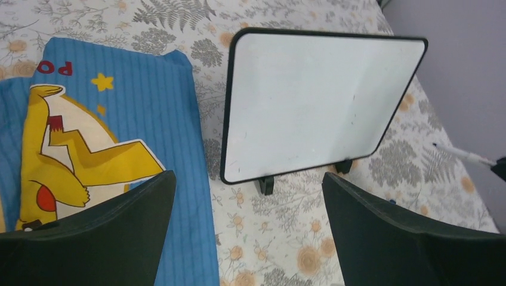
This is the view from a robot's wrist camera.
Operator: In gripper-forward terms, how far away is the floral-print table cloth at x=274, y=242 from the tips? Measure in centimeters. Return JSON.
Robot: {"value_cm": 5.2}
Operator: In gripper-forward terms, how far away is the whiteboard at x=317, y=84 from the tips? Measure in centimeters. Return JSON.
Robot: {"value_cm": 18.3}
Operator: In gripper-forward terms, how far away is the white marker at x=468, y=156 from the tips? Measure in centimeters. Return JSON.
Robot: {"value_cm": 7.4}
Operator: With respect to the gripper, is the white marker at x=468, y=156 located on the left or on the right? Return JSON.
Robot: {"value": "right"}
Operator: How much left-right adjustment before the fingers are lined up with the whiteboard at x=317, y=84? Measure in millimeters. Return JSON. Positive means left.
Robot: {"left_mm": -81}
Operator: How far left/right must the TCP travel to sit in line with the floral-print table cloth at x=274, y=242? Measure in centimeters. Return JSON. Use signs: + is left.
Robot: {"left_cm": -3.3}
